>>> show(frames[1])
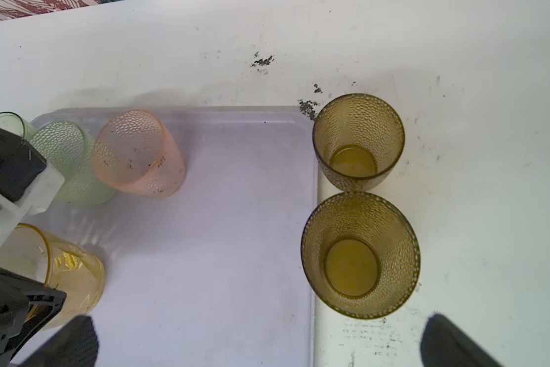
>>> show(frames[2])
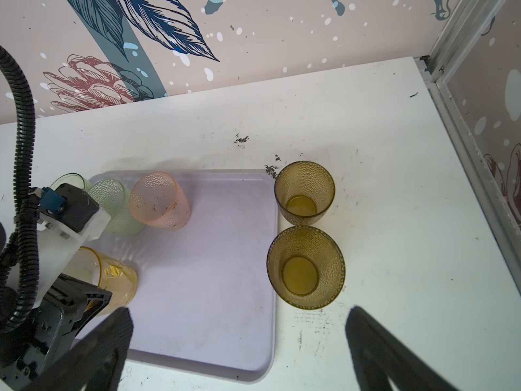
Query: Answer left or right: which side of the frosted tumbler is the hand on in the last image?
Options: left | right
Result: right
